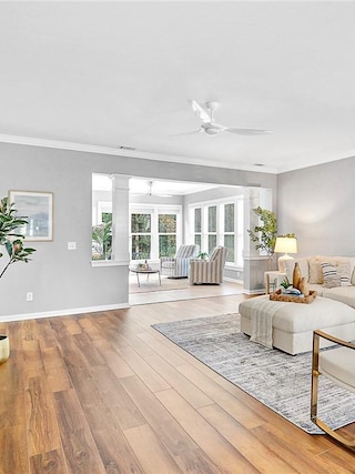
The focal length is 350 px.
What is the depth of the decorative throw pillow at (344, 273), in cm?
534.8
